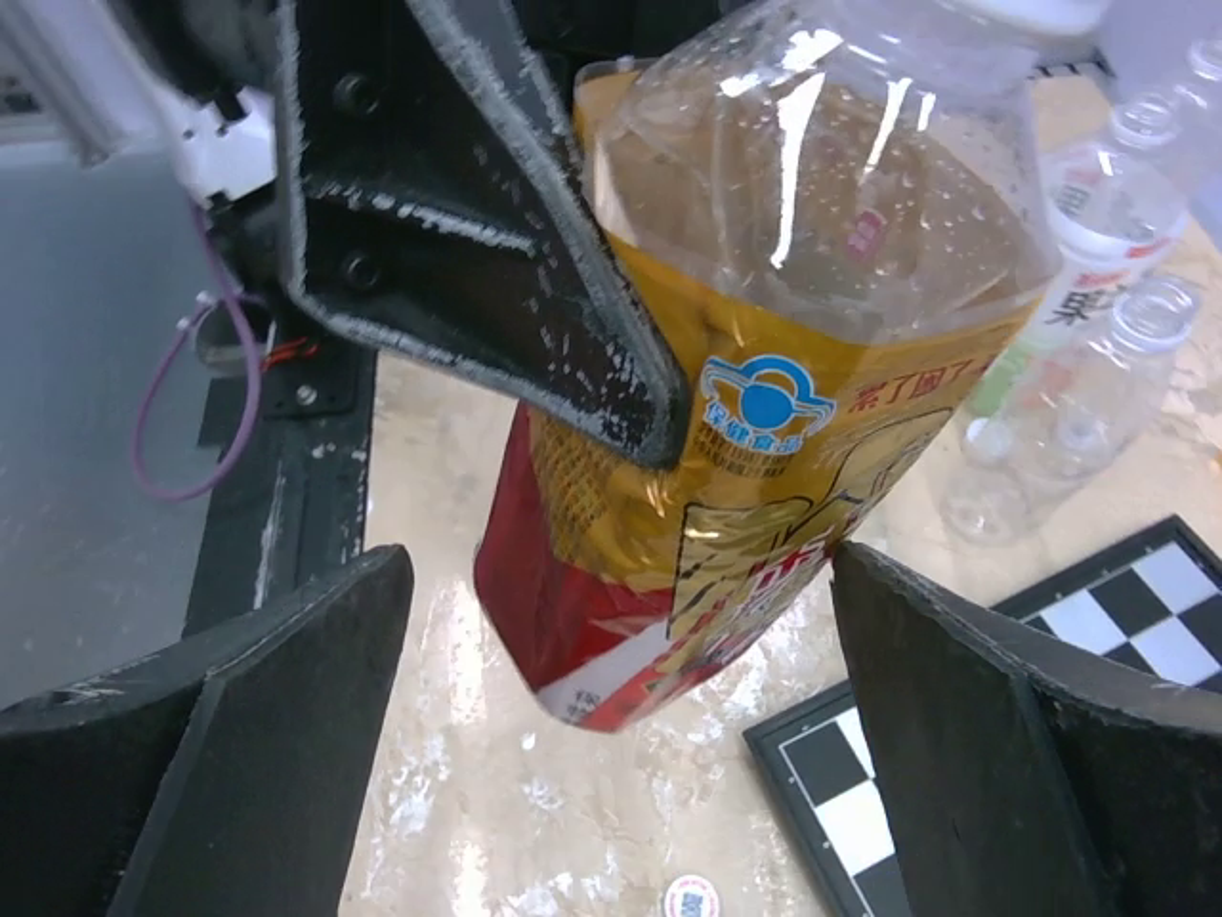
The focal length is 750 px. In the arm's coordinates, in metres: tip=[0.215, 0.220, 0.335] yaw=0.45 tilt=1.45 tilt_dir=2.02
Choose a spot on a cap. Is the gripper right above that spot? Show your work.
Cap: at (697, 887)
Where the gripper would land: (619, 560)
Gap right in the picture ≈ 0.027 m
Gap up in the picture ≈ -0.039 m
Picture right, in the arm's axes = (cos(yaw), sin(yaw)) = (cos(0.45), sin(0.45)) = (0.900, 0.435)
Picture up, in the arm's axes = (-sin(yaw), cos(yaw)) = (-0.435, 0.900)
Move = gap right × picture right + gap up × picture up = 0.027 × (0.900, 0.435) + (-0.039) × (-0.435, 0.900) = (0.041, -0.023) m
Target = tip + move = (0.215, 0.220) + (0.041, -0.023) = (0.256, 0.197) m
Length of the move = √(0.041² + (-0.023)²) = 0.047 m
Lined up (within 0.02 m)? 0.047 ≥ 0.02, so no
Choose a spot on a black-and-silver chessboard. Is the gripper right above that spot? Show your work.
Black-and-silver chessboard: at (1138, 602)
Where the gripper would land: (619, 560)
Gap right in the picture ≈ 0.298 m
Gap up in the picture ≈ 0.108 m (measured parallel to the ground, though from here the point appears below the landing spot)
Picture right, in the arm's axes = (cos(yaw), sin(yaw)) = (cos(0.45), sin(0.45)) = (0.900, 0.435)
Picture up, in the arm's axes = (-sin(yaw), cos(yaw)) = (-0.435, 0.900)
Move = gap right × picture right + gap up × picture up = 0.298 × (0.900, 0.435) + 0.108 × (-0.435, 0.900) = (0.221, 0.227) m
Target = tip + move = (0.215, 0.220) + (0.221, 0.227) = (0.436, 0.447) m
Length of the move = √(0.221² + 0.227²) = 0.317 m
Lined up (within 0.02 m)? 0.317 ≥ 0.02, so no
